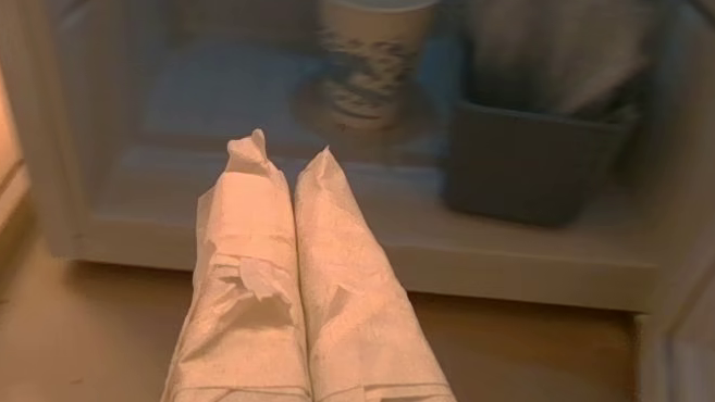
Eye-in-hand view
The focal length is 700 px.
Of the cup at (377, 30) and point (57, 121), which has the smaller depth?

Point (57, 121).

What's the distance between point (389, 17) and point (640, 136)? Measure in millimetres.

Around 153 mm.

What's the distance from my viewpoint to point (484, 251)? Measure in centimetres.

Around 40.3 cm.

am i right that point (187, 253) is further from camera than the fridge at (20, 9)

Yes.

